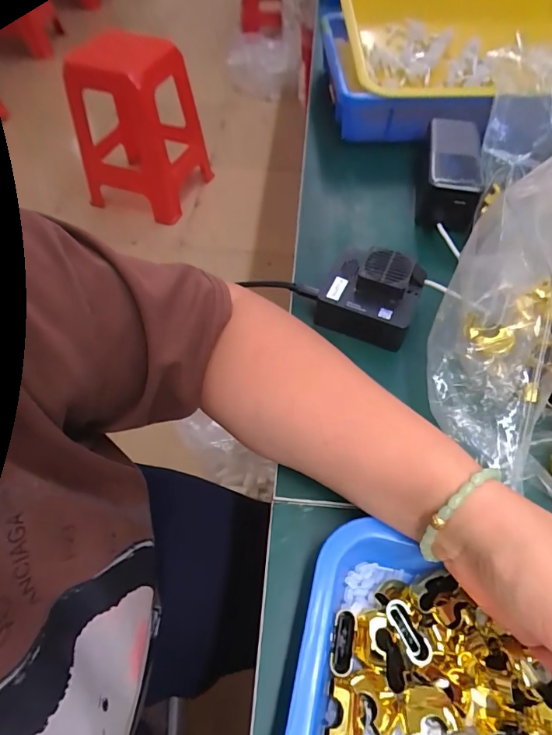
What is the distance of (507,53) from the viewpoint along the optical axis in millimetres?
449

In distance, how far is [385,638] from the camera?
0.239 m

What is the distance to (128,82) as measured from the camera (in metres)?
1.255

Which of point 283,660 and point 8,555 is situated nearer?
point 8,555

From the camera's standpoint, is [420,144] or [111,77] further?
[111,77]

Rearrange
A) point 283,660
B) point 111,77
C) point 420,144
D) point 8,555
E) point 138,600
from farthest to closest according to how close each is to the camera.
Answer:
point 111,77, point 420,144, point 138,600, point 283,660, point 8,555

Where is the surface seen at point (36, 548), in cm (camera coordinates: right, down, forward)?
(-12.0, 9.0, 21.7)

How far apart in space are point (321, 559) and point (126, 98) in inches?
59.41

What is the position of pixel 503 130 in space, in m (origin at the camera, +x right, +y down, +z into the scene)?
(0.234, -0.244, 0.445)

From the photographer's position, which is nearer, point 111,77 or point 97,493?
point 97,493

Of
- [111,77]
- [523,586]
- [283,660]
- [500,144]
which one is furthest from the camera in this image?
[111,77]

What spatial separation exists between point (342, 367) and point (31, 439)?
0.181 m

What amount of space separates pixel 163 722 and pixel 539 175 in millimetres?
634

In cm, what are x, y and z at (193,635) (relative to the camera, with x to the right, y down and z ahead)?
(-9.8, 31.6, 51.0)

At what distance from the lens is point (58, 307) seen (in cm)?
21.5

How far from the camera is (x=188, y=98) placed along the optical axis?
149.3 centimetres

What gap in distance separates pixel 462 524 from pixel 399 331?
6.80 inches

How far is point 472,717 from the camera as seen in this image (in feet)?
0.716

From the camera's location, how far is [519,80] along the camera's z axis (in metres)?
0.474

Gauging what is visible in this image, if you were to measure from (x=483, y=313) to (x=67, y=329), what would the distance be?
11.97 inches

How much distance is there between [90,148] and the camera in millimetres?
1480

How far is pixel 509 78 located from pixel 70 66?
1.284 meters

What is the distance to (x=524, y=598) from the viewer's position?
7.16 inches
